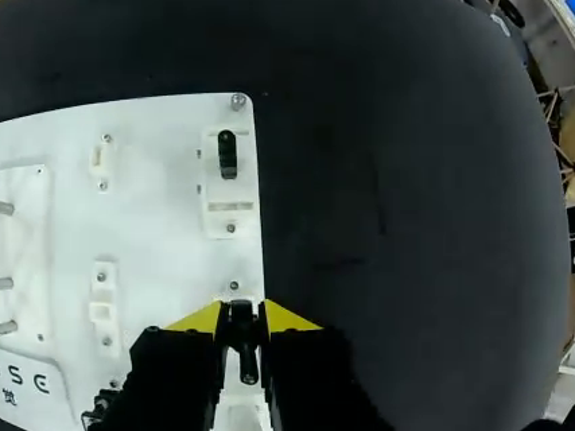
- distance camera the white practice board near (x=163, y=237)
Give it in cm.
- 15 centimetres.
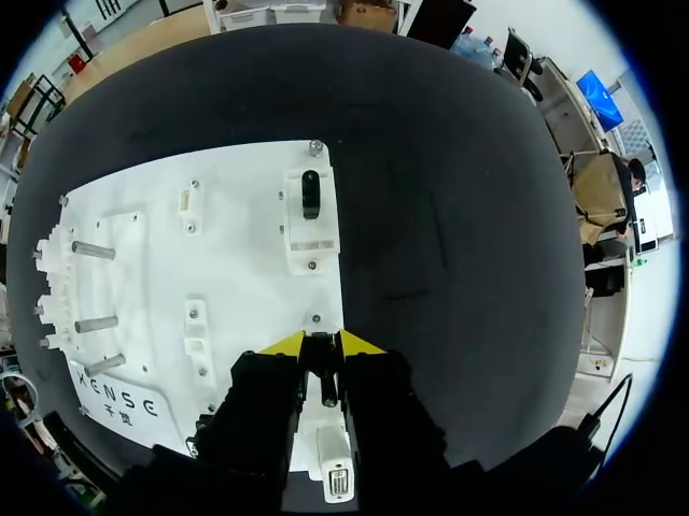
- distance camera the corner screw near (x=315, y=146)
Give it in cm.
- 14 centimetres.
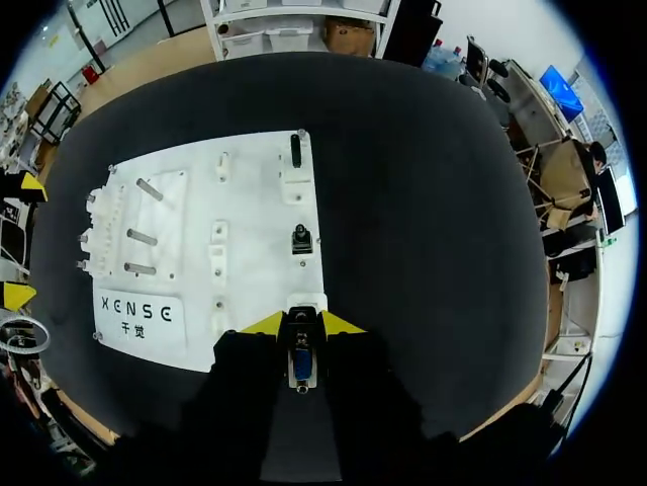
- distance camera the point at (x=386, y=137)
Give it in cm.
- 24 centimetres.
